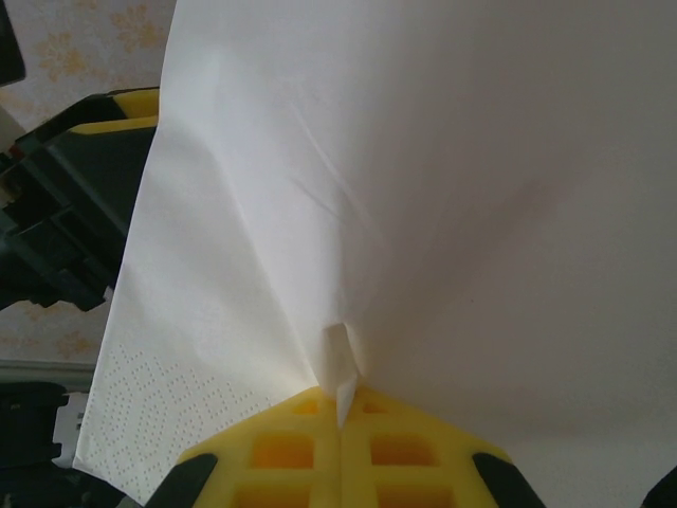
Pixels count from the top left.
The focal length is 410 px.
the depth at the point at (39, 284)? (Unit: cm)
approx. 17.6 centimeters
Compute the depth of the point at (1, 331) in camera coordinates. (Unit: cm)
approx. 61.6 centimeters
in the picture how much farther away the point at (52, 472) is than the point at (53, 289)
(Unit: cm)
approx. 21.9 centimeters
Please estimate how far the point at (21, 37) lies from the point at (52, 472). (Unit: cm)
approx. 46.4 centimeters
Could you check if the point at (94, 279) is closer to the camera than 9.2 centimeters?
no
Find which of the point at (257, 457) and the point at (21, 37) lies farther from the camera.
the point at (21, 37)
